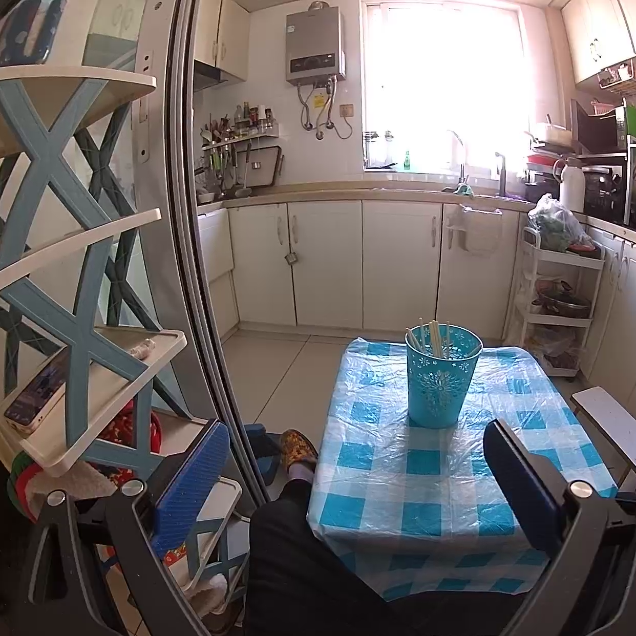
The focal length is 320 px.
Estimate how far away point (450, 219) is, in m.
1.291
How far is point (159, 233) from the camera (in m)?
0.389
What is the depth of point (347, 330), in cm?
169.2
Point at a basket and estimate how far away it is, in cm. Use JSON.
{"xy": [437, 382], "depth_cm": 49.1}
